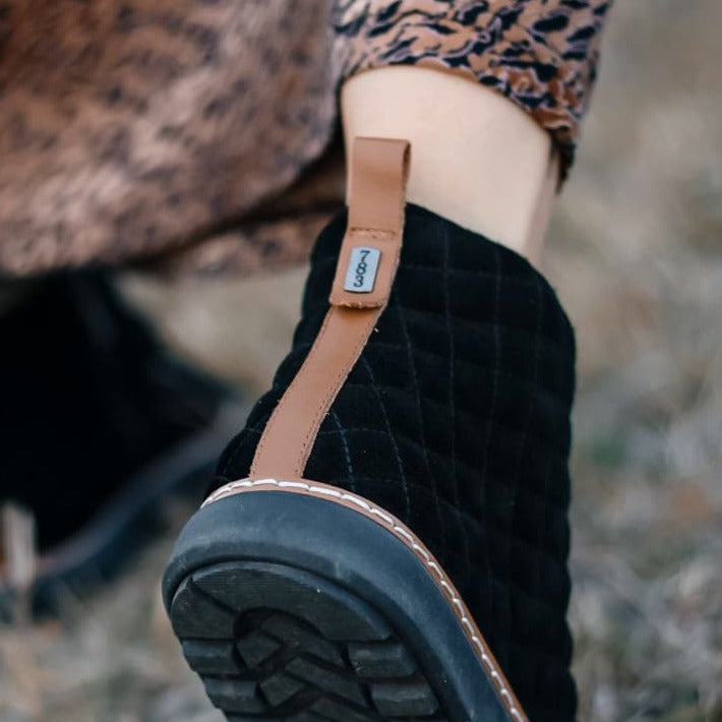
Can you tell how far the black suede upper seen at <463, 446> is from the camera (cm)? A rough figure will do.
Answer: approx. 60 cm
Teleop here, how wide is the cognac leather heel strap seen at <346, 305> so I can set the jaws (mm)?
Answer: approx. 15 mm
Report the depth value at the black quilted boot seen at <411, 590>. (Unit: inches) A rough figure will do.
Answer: approx. 22 in
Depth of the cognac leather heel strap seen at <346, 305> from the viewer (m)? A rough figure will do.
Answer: approx. 0.60 m
